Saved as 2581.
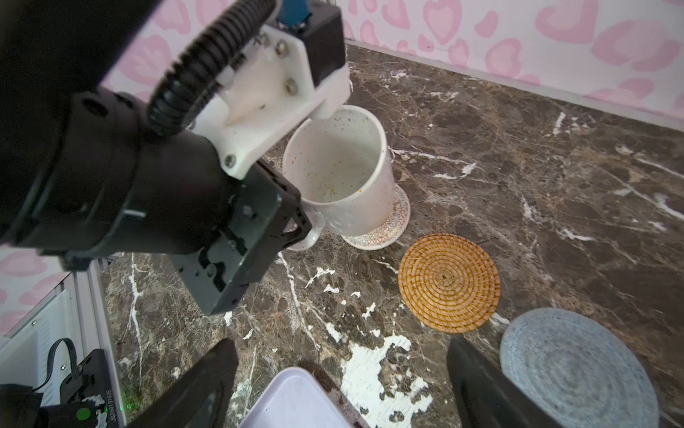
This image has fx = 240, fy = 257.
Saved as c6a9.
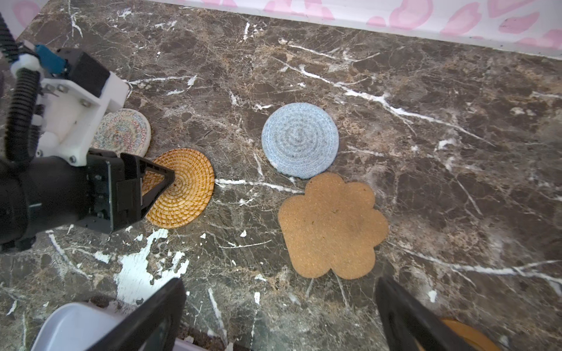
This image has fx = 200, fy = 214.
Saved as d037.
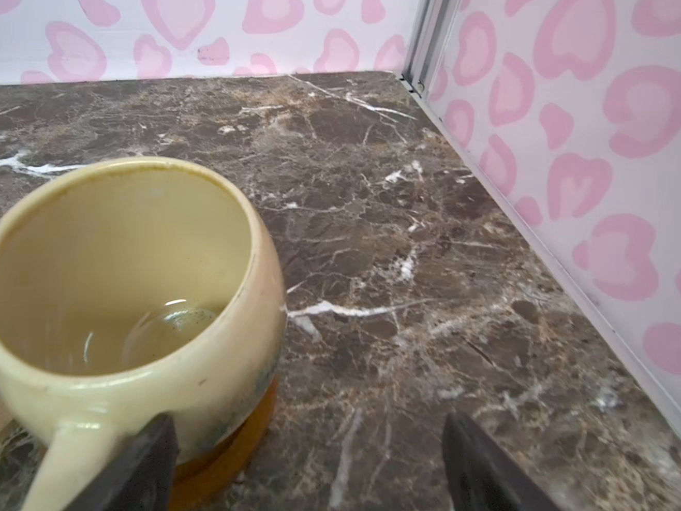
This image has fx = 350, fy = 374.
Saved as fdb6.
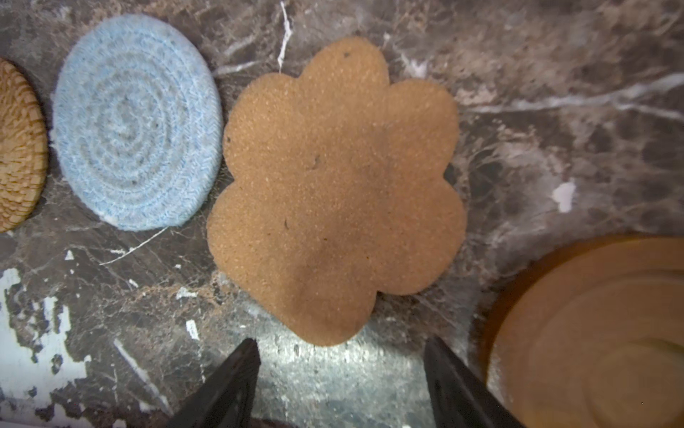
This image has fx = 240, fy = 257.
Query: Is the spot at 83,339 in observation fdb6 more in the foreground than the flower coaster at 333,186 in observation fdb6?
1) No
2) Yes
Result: 1)
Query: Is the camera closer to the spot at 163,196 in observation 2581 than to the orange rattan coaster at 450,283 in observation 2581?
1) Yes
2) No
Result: 1)
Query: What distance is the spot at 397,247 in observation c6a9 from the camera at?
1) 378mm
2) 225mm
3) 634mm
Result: 2)
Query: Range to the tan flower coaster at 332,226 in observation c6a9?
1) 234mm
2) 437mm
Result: 1)
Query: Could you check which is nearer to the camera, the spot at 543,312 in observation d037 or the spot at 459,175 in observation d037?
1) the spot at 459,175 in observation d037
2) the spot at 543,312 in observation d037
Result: 2)
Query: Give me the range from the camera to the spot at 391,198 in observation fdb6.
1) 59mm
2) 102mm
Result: 2)
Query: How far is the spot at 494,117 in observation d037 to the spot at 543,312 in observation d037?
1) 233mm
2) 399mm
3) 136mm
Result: 1)
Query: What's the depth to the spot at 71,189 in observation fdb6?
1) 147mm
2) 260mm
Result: 1)
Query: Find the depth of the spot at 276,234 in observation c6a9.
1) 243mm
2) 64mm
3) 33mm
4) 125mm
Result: 1)
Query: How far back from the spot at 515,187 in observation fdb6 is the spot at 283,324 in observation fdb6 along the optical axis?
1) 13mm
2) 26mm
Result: 2)
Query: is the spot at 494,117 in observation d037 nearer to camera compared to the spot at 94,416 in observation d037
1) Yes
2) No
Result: 2)
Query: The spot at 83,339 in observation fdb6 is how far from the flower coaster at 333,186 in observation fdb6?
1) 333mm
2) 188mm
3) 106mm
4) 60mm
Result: 2)
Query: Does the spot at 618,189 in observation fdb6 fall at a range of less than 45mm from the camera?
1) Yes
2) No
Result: 2)
